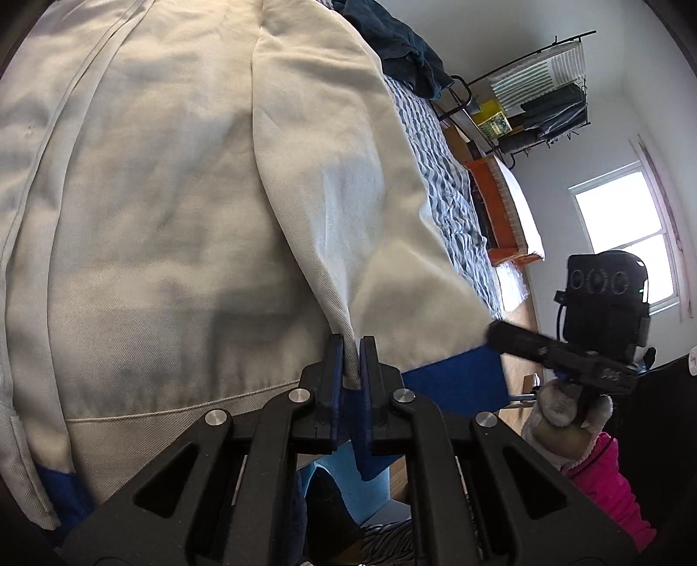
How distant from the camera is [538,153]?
228.1 centimetres

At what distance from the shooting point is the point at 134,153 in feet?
0.285

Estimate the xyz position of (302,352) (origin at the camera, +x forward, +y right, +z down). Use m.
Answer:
(0.130, -0.023, 0.039)

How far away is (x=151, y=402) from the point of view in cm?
7.1

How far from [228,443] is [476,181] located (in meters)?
1.874

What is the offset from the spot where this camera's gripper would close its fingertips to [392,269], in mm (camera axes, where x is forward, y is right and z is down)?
(55, 31, -39)

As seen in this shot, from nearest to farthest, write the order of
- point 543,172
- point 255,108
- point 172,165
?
point 172,165, point 255,108, point 543,172

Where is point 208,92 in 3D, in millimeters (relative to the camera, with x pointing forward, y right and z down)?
(122, -88, -115)

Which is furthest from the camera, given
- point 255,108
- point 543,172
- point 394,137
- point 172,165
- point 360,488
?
point 543,172

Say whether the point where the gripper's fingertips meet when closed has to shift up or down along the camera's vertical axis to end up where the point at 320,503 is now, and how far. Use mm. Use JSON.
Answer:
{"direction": "down", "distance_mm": 329}

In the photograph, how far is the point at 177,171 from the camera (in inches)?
4.06

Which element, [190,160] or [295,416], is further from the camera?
[190,160]

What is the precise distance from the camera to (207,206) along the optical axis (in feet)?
0.368

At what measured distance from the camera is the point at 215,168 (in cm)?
12.0

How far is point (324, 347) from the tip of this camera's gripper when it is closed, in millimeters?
17

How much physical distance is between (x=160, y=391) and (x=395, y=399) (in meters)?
0.086

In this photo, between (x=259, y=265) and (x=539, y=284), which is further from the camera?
(x=539, y=284)

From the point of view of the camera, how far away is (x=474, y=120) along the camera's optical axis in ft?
5.924

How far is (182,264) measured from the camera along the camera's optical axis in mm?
96

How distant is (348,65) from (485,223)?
1613 mm

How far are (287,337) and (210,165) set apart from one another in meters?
0.098

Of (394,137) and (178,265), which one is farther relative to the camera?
(394,137)

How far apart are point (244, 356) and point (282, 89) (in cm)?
18.2

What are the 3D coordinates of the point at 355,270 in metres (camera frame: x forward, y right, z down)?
(0.170, 0.004, -0.003)

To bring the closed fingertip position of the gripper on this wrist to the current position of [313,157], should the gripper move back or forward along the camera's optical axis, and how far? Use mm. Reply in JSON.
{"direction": "forward", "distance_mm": 24}

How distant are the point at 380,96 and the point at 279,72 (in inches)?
3.82

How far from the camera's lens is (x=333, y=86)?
0.626ft
